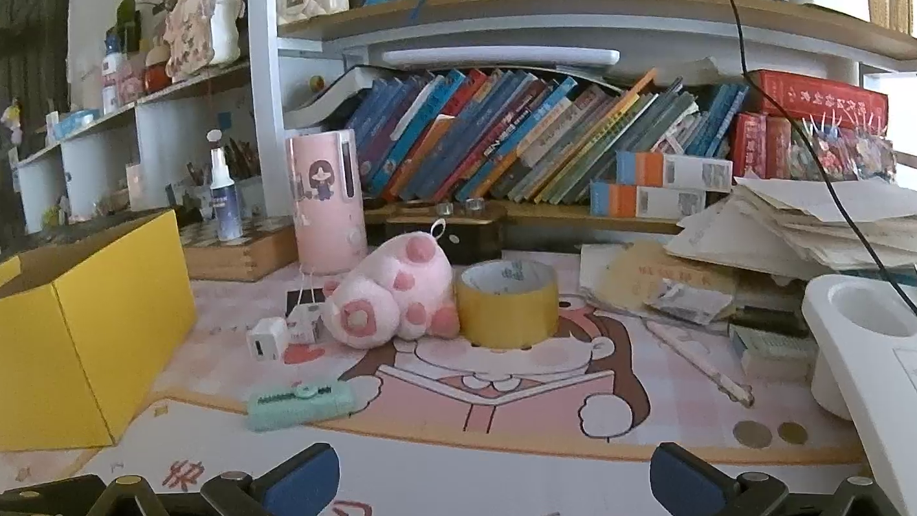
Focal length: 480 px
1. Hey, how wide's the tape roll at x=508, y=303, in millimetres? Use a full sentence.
The physical width of the tape roll at x=508, y=303 comes out to 76 millimetres.
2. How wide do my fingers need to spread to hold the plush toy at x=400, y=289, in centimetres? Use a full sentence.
The span of the plush toy at x=400, y=289 from edge to edge is 9.5 centimetres.
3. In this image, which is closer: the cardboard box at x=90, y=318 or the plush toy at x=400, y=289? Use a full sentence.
Between the cardboard box at x=90, y=318 and the plush toy at x=400, y=289, the one that comes first in depth is the cardboard box.
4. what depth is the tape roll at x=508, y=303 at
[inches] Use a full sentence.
Along the camera's viewing axis, the tape roll at x=508, y=303 is 13.6 inches out.
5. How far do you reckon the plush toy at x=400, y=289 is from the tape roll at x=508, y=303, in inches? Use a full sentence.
Taking depth into account, the plush toy at x=400, y=289 and the tape roll at x=508, y=303 are 3.1 inches apart.
